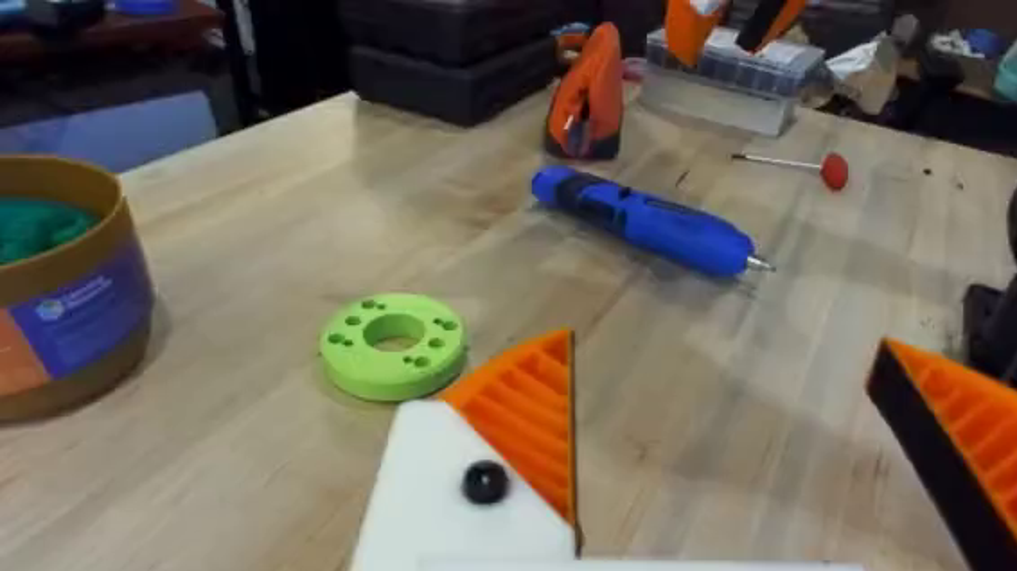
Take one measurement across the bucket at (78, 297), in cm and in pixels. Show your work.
Real size ~ 14.5 cm
Edges: (77, 162), (77, 404)
Apparent size = 404 - 162 = 242 px
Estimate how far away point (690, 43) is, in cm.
39.9
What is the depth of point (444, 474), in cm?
15.3
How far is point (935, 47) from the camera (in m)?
1.505
